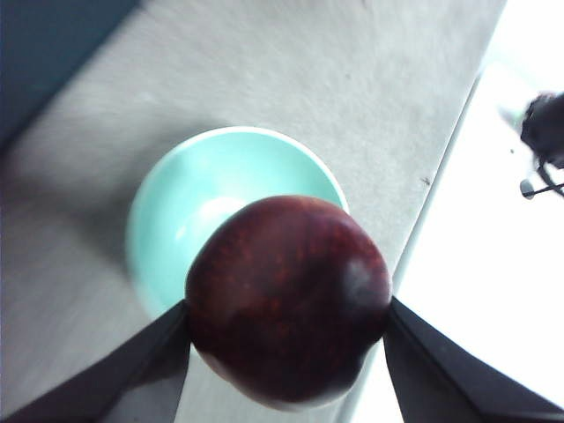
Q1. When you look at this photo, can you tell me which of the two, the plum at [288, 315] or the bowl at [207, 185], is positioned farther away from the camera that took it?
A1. the bowl

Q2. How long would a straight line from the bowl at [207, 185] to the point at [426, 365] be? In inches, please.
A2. 7.8 inches

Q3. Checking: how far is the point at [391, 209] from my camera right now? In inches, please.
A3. 12.4 inches

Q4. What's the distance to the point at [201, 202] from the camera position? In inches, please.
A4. 10.3 inches

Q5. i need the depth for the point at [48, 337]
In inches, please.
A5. 8.6 inches

